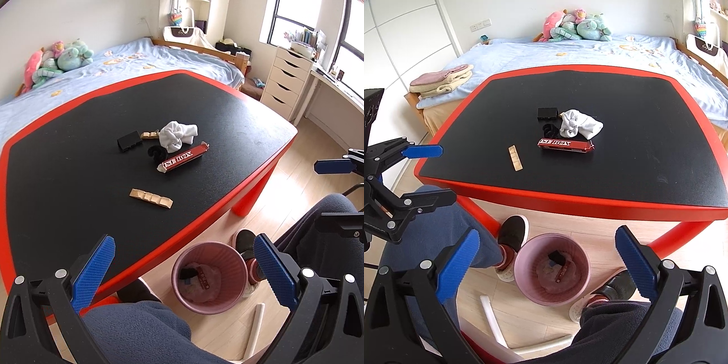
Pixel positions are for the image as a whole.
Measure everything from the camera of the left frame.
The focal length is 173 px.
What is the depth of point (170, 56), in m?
0.960
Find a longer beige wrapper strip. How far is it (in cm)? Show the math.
Location: (151, 198)
Edge pixels: (130, 192), (172, 204)
Span in pixels = sqrt((172 - 130)^2 + (204 - 192)^2) = 44 px
Actual span: about 6.0 cm
Depth = focal length * actual span / span in pixels = 173 * 6.0 / 44 = 23.6 cm
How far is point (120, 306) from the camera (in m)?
0.157
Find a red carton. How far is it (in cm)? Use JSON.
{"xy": [184, 160], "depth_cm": 25.3}
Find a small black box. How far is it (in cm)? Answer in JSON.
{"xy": [128, 141], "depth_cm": 27.7}
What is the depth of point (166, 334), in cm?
12.9
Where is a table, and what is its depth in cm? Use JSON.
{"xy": [42, 212], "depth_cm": 19.8}
